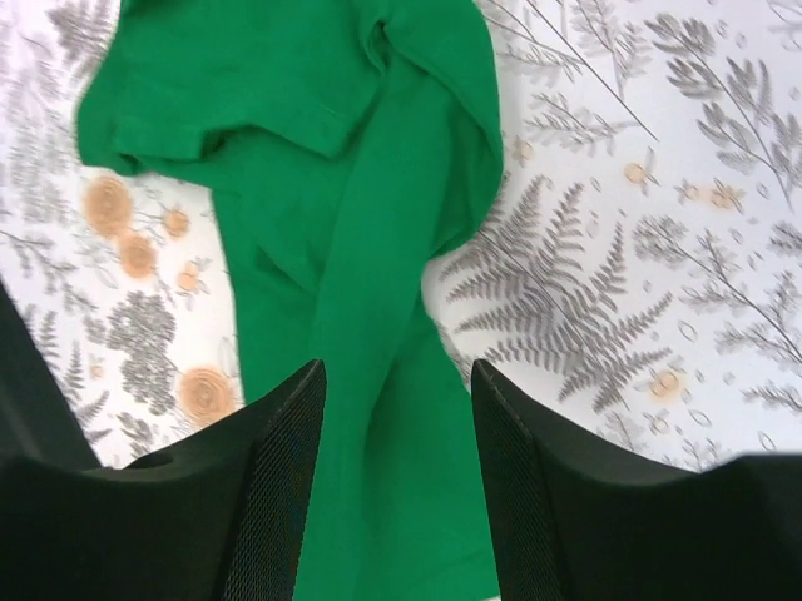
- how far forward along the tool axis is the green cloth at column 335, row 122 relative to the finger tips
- 134mm
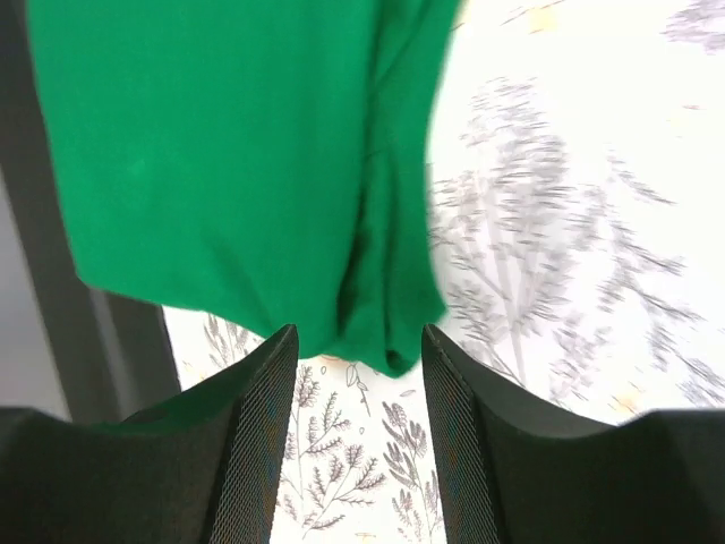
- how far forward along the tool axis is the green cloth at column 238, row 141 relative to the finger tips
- 88mm
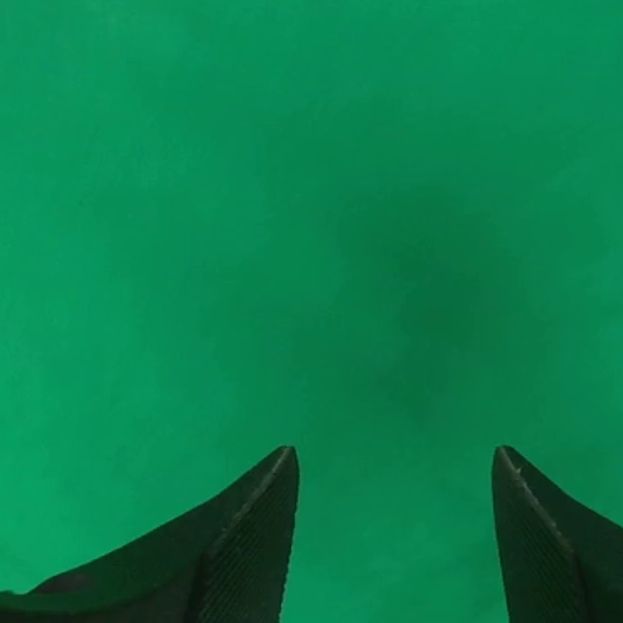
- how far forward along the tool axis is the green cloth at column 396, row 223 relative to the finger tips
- 89mm
